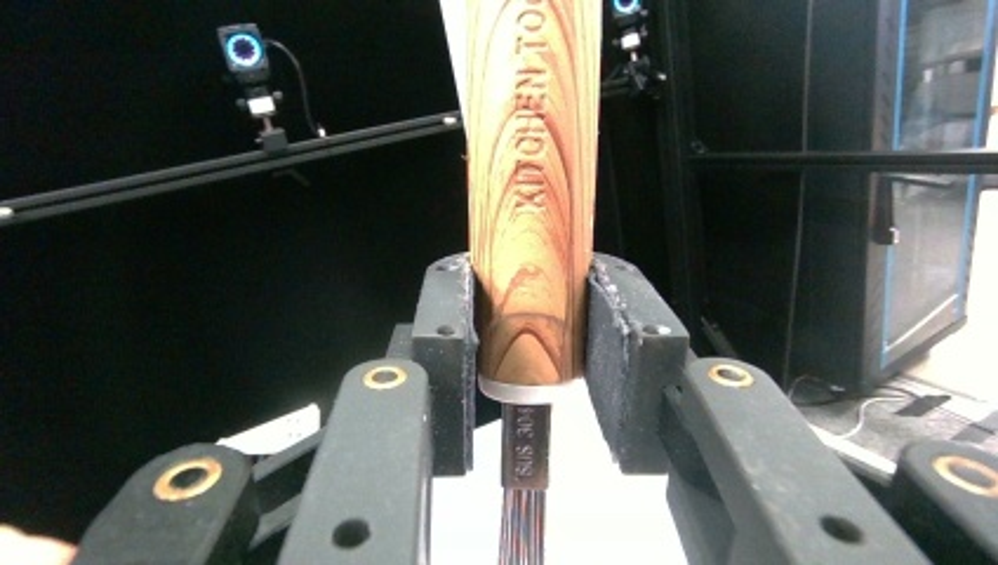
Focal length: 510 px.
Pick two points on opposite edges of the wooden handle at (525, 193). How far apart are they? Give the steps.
Physical size: about 2.5 cm
Edges: (469, 193), (594, 193)
Apparent size = 594 - 469 = 125 px
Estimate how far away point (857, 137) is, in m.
1.205
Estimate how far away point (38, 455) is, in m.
0.939
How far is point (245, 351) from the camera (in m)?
1.067
